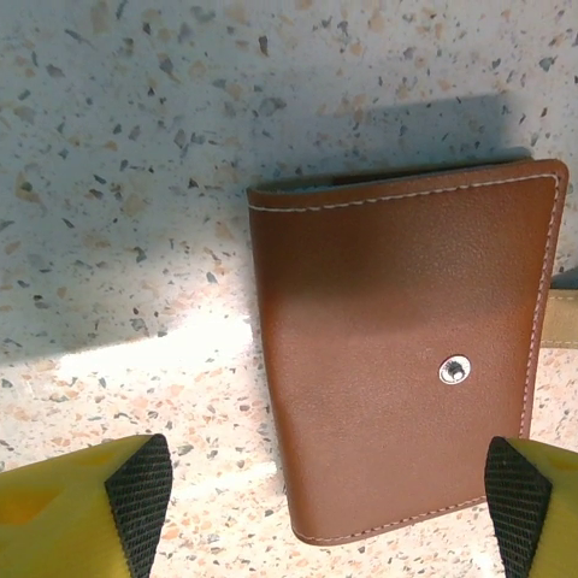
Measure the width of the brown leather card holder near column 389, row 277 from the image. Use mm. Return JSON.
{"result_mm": 74}
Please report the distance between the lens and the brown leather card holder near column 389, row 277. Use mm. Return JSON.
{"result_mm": 107}
